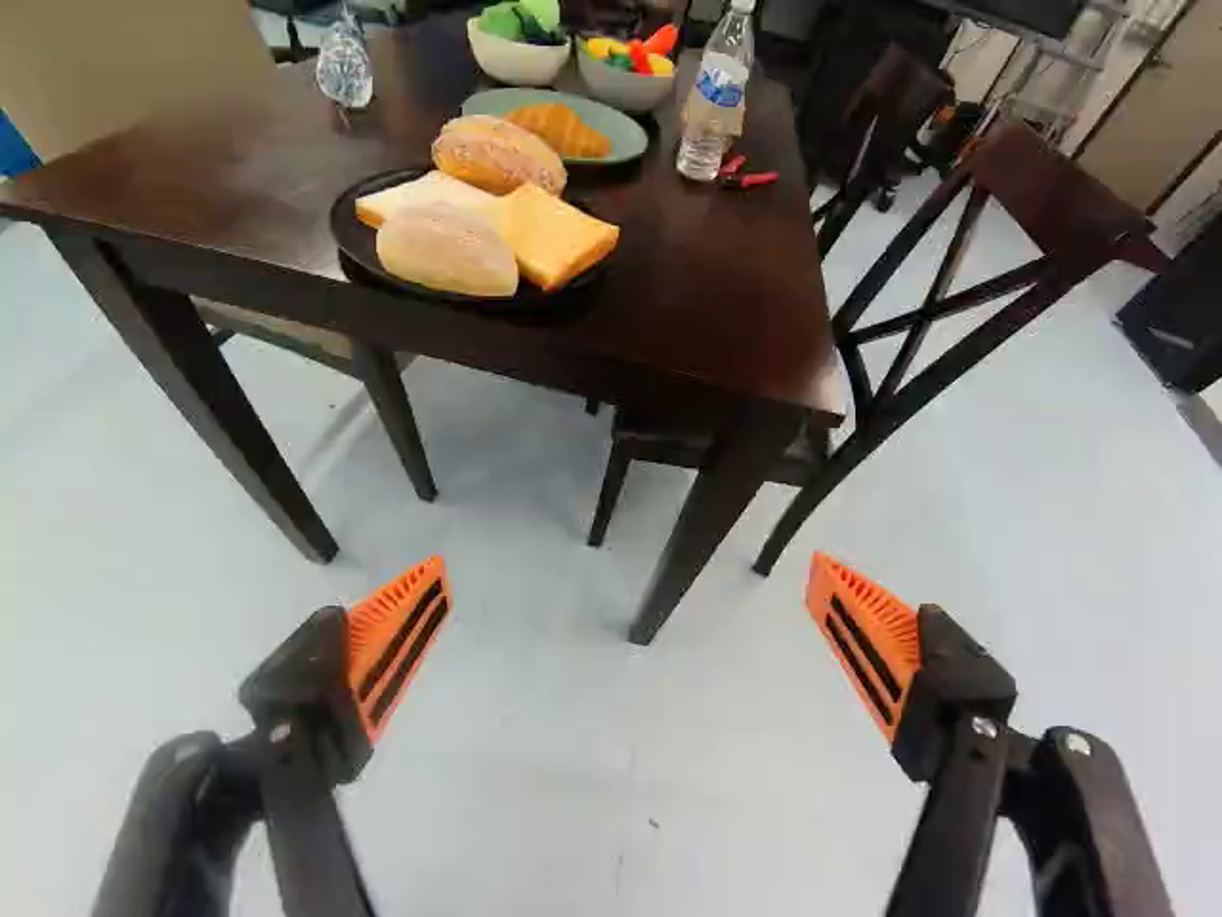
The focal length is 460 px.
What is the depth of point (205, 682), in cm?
74.8
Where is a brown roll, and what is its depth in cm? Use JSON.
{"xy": [501, 155], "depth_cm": 44.7}
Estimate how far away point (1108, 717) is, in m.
1.025
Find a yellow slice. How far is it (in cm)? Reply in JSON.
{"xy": [558, 232], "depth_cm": 41.5}
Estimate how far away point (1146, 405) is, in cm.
191.4
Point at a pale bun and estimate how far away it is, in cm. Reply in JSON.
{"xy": [451, 247], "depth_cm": 34.4}
